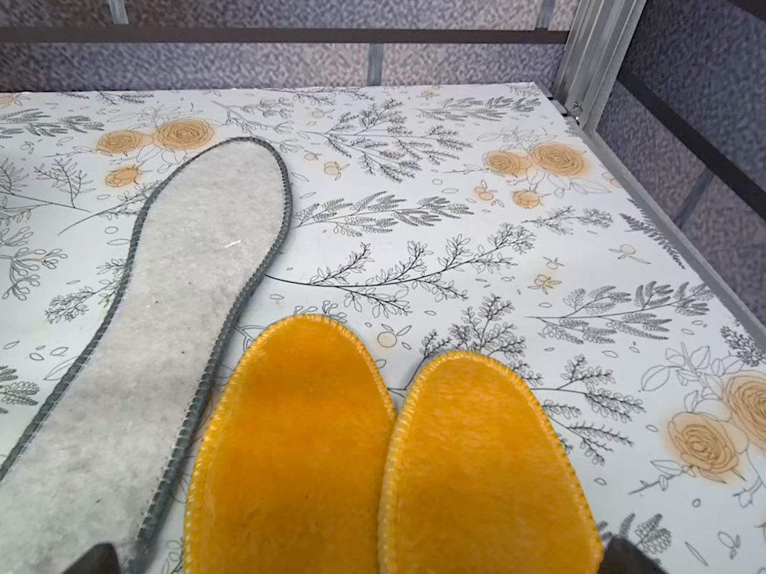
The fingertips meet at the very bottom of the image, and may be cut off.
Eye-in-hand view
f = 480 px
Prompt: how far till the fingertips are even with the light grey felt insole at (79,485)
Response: 58 mm

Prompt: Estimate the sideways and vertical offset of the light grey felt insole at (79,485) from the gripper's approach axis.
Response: left by 96 mm and down by 41 mm

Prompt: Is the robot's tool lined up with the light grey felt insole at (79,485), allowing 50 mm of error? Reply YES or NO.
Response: NO

